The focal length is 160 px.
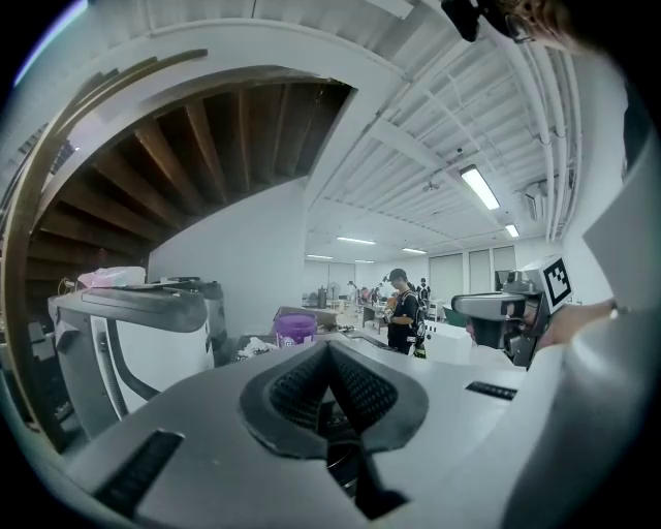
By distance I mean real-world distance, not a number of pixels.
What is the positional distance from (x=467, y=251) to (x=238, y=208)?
5997 mm

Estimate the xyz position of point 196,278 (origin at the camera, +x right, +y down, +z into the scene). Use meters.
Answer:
(-1.123, 0.105, 1.126)

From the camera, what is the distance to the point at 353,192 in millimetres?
2309

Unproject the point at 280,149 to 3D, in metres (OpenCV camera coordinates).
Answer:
(-0.425, -1.099, 1.225)

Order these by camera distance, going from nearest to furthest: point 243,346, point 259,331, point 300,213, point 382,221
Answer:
1. point 243,346
2. point 259,331
3. point 300,213
4. point 382,221

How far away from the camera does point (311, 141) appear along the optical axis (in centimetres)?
126.5

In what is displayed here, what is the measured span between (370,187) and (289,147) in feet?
4.467

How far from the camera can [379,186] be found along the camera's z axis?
208.2 cm

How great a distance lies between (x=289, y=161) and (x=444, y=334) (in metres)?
3.351

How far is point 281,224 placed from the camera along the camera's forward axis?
1696 mm

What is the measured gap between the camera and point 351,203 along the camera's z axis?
8.725 ft

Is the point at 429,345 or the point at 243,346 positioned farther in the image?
the point at 429,345

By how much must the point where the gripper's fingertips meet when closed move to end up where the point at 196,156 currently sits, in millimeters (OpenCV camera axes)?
(-852, -774, 603)

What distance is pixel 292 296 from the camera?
5.695ft

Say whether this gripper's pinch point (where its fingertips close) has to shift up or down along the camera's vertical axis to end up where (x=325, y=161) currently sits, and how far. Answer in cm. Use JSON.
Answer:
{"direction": "up", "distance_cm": 109.7}

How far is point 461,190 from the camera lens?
1548 mm

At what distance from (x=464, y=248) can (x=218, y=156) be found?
6137mm

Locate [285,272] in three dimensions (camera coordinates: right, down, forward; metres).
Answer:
(-0.450, 0.066, 1.707)

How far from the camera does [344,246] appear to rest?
14.185 feet

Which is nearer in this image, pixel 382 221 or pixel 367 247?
pixel 382 221

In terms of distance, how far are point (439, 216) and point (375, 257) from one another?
7.347 feet

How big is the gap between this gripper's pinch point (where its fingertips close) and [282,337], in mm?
487

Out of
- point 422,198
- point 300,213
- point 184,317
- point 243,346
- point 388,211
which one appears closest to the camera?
point 184,317

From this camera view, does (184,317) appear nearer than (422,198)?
Yes

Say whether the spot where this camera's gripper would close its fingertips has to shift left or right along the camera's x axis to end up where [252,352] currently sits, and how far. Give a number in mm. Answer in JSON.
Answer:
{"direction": "left", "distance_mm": 306}

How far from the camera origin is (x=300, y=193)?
179.3 cm

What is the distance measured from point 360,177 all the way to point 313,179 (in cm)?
70.0
